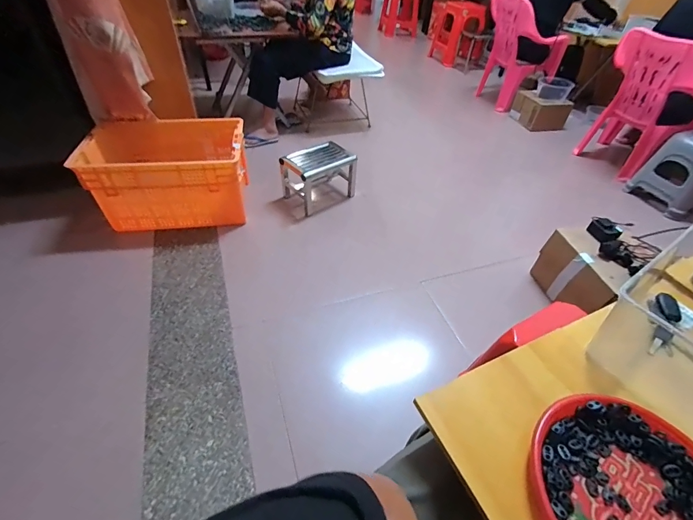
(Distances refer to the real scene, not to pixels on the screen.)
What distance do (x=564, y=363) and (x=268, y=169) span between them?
1.913m

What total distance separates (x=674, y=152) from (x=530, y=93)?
1.040m

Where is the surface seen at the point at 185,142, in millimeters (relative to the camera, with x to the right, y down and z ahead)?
(-742, -540, 1609)

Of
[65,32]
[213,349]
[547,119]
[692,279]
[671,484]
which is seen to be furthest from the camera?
[547,119]

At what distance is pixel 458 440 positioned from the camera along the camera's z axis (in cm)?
45.8

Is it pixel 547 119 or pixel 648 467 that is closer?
pixel 648 467

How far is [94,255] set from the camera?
4.443ft

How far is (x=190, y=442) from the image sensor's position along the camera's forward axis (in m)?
0.891

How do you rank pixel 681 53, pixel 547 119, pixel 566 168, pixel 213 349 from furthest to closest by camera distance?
pixel 547 119
pixel 566 168
pixel 681 53
pixel 213 349

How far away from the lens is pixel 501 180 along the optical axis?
2127mm

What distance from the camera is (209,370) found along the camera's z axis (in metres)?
1.023

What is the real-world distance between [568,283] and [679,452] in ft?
2.755

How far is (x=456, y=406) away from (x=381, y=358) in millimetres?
807

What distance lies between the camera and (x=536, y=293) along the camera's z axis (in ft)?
4.194

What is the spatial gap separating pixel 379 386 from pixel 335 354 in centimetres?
19.3

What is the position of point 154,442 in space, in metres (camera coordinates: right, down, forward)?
(-0.490, 0.469, 0.888)

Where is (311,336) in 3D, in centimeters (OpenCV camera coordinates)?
(-12.4, 27.7, 124.3)

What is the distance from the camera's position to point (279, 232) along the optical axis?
4.903 ft

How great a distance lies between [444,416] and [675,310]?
496mm

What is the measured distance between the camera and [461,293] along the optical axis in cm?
137.9

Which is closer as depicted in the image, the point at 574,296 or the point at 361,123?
the point at 574,296

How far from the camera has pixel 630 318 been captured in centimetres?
57.6
